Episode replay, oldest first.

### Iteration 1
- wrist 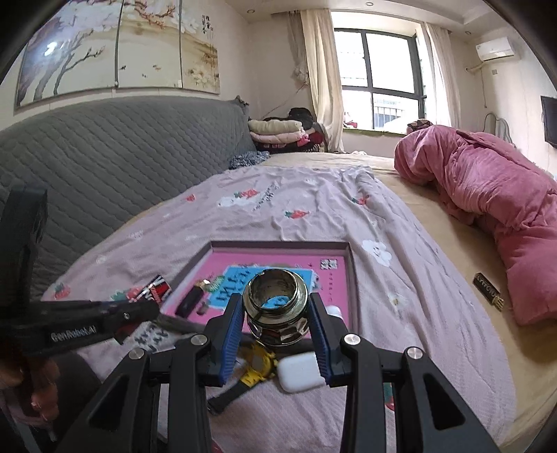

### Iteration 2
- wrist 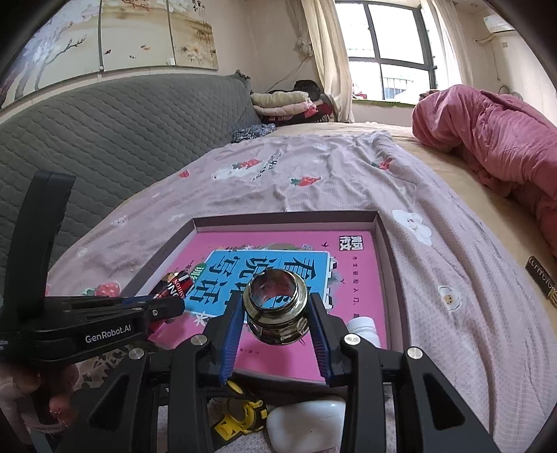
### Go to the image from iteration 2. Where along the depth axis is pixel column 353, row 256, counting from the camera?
9.8 inches

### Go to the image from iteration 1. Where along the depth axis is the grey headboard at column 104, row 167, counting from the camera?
23.2 inches


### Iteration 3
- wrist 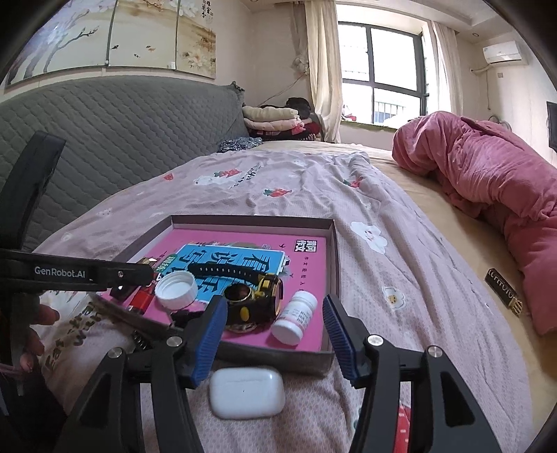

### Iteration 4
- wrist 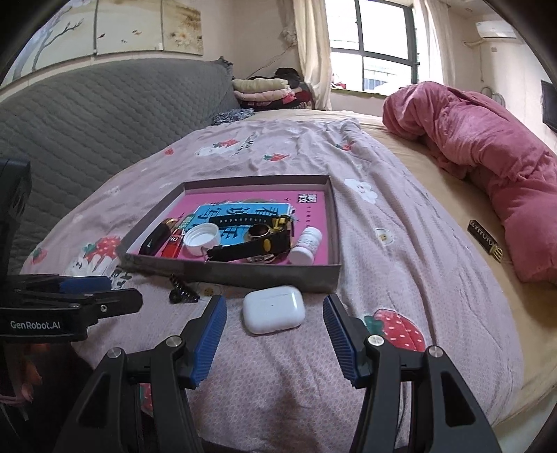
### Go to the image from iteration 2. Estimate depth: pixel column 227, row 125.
50.2 inches

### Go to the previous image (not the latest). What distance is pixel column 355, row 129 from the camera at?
97.0 inches

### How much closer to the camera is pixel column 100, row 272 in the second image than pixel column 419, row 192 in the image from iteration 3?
10.9 inches

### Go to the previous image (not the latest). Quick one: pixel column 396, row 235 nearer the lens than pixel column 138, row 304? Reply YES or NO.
NO

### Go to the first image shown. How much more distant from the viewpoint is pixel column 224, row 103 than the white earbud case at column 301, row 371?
50.6 inches

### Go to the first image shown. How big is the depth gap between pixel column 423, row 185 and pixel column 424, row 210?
8.1 inches

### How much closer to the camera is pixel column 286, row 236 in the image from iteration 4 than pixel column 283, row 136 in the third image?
61.0 inches

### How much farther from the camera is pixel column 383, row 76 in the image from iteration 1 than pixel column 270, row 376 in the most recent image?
87.8 inches

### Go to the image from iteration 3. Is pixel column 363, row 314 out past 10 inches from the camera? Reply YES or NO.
NO

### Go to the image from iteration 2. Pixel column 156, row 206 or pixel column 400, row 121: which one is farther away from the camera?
Pixel column 400, row 121

